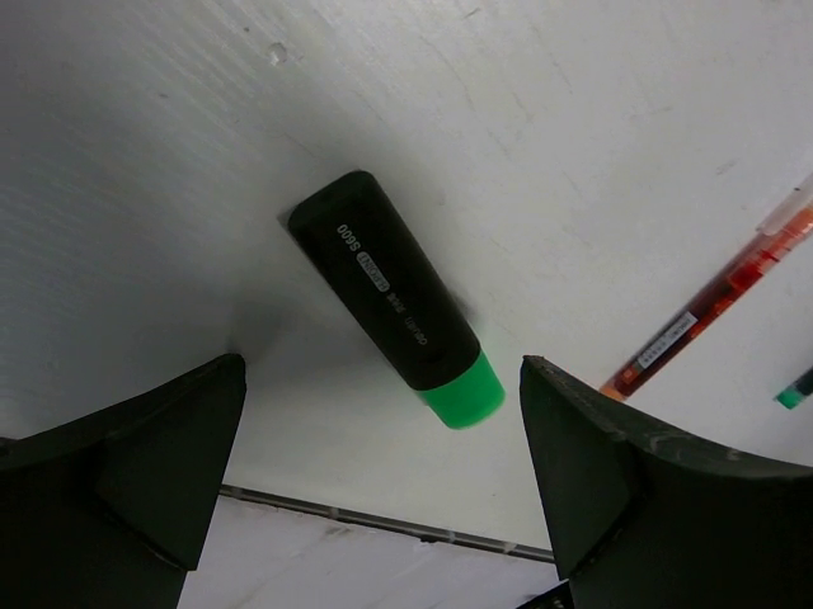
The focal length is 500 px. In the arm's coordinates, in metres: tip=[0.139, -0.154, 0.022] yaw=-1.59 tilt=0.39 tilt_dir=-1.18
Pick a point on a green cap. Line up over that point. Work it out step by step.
Green cap: at (473, 396)
Where the gripper would land: (366, 336)
Gap right in the picture: about 0.031 m
Gap up in the picture: about -0.022 m
Picture right, in the arm's axes = (cos(yaw), sin(yaw)) = (cos(-1.59), sin(-1.59)) = (-0.019, -1.000)
Picture up, in the arm's axes = (-sin(yaw), cos(yaw)) = (1.000, -0.019)
Move = gap right * picture right + gap up * picture up = 0.031 * (-0.019, -1.000) + (-0.022) * (1.000, -0.019) = (-0.023, -0.031) m
Target = tip + move = (0.139, -0.154) + (-0.023, -0.031) = (0.116, -0.185) m
Distance to move = sqrt((-0.023)^2 + (-0.031)^2) = 0.039 m
Lined up to begin with (within 0.02 m)? 0.039 >= 0.02, so no
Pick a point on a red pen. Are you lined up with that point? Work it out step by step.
Red pen: at (789, 225)
Where the gripper would land: (366, 336)
Gap right in the picture: about 0.161 m
Gap up in the picture: about 0.014 m
Picture right, in the arm's axes = (cos(yaw), sin(yaw)) = (cos(-1.59), sin(-1.59)) = (-0.019, -1.000)
Picture up, in the arm's axes = (-sin(yaw), cos(yaw)) = (1.000, -0.019)
Move = gap right * picture right + gap up * picture up = 0.161 * (-0.019, -1.000) + 0.014 * (1.000, -0.019) = (0.011, -0.161) m
Target = tip + move = (0.139, -0.154) + (0.011, -0.161) = (0.150, -0.315) m
Distance to move = sqrt(0.011^2 + (-0.161)^2) = 0.161 m
Lined up (within 0.02 m)? 0.161 >= 0.02, so no
